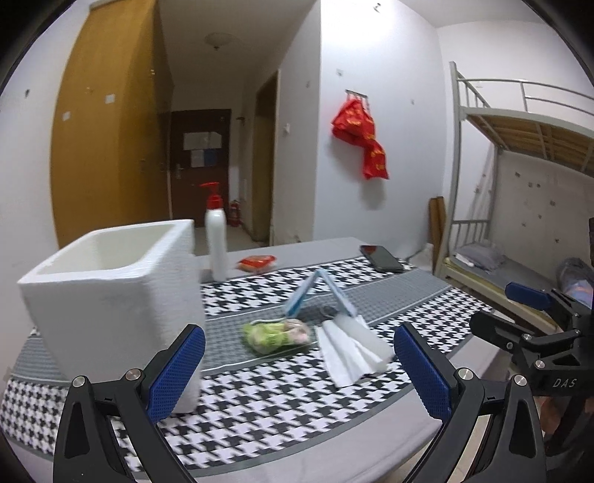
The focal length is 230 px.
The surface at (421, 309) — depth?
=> I'd estimate 14.8 inches.
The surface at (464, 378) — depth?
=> I'd estimate 2.3 inches.
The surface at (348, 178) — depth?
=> I'd estimate 60.5 inches.
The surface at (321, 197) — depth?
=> I'd estimate 59.3 inches.
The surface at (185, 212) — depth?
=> I'd estimate 137.6 inches.
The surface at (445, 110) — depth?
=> I'd estimate 67.7 inches.
